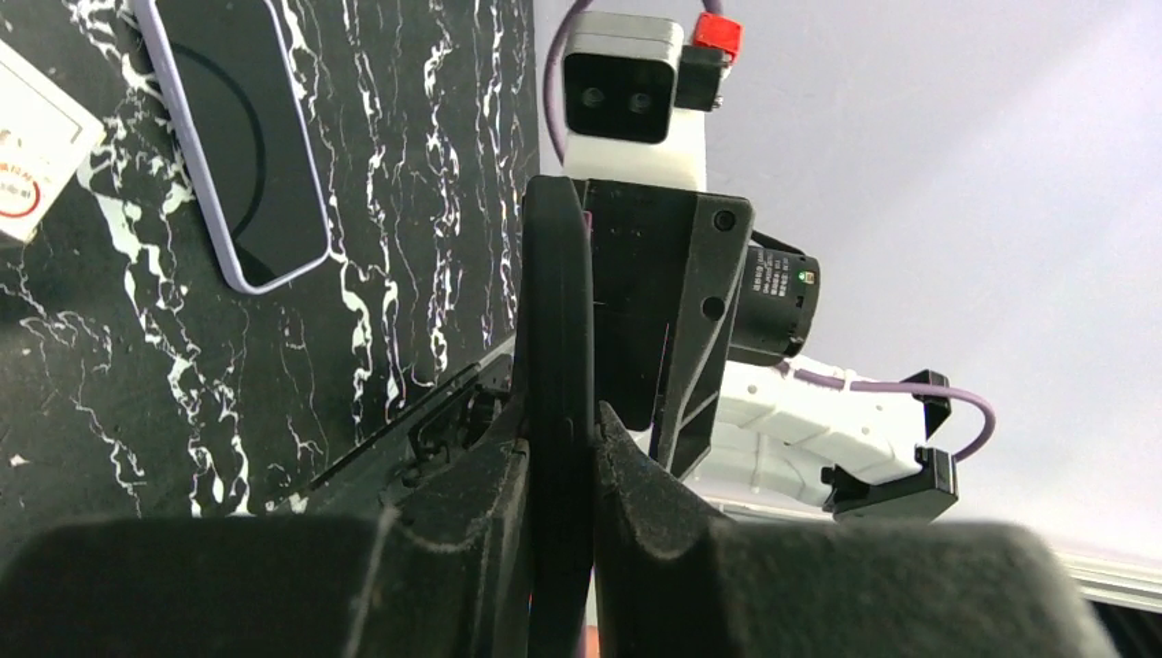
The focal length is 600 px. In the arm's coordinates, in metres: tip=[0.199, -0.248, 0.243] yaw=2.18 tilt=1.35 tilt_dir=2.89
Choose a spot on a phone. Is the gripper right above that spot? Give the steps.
Phone: at (215, 48)
Where the gripper would land: left of the picture
Gap right in the picture: about 0.109 m
Gap up in the picture: about 0.128 m
Picture right, in the arm's axes = (cos(yaw), sin(yaw)) = (cos(2.18), sin(2.18)) = (-0.572, 0.820)
Picture up, in the arm's axes = (-sin(yaw), cos(yaw)) = (-0.820, -0.572)
Move = gap right * picture right + gap up * picture up = 0.109 * (-0.572, 0.820) + 0.128 * (-0.820, -0.572) = (-0.167, 0.016) m
New position = tip + move = (0.199, -0.248) + (-0.167, 0.016) = (0.032, -0.232) m
Length of the move = sqrt((-0.167)^2 + 0.016^2) = 0.168 m
Lined up (within 0.02 m)? 0.168 >= 0.02, so no
